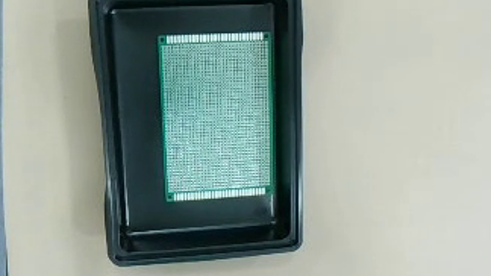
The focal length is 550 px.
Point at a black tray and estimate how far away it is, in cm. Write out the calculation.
Pixel: (152, 228)
Opposite edges: (104, 126), (300, 113)
Size in pixels = √((300 − 104)² + (126 − 113)²) = 196 px
Real size ≈ 13.1 cm
Depth = focal length × real size / size in pixels = 550 × 13.1 / 196 = 36.8 cm
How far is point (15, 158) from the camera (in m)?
0.385
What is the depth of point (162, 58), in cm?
37.6
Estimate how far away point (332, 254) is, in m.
0.419
